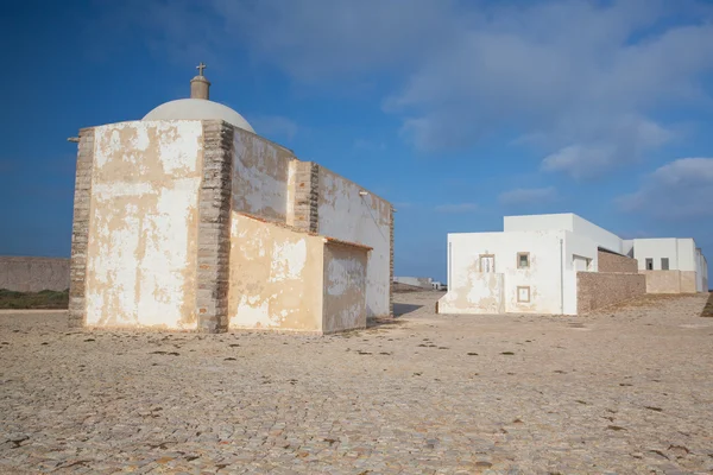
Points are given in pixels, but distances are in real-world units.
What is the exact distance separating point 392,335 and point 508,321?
367 inches

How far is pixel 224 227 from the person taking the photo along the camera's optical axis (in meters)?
16.1

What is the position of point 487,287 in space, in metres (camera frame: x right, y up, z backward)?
(7.10, -2.73, -29.97)

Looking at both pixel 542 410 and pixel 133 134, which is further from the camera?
pixel 133 134

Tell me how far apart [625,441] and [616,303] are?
33767 millimetres

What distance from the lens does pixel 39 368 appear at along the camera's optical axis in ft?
29.5

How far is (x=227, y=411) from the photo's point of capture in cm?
614

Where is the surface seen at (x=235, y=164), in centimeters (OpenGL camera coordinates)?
(-364, 221, -1672)

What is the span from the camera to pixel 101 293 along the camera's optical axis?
16.7 metres

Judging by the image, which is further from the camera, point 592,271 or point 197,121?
point 592,271

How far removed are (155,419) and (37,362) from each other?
17.3ft

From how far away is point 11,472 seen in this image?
4.13 m

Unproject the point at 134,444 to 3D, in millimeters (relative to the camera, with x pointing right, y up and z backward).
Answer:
(-1944, -1819, -4859)

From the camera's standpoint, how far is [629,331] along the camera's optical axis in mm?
18156

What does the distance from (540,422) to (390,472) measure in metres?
2.28

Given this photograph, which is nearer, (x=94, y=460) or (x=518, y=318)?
(x=94, y=460)

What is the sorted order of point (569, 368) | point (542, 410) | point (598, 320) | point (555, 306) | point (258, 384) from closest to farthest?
point (542, 410), point (258, 384), point (569, 368), point (598, 320), point (555, 306)

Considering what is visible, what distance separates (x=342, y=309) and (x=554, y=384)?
9.30 meters

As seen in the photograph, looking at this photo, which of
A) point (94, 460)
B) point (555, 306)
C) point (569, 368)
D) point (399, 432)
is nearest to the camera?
point (94, 460)

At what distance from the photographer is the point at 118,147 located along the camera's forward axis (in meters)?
17.0

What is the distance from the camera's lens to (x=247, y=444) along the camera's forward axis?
4918 mm

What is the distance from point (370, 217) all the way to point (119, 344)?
1435cm

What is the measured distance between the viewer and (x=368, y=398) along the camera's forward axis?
22.8 feet
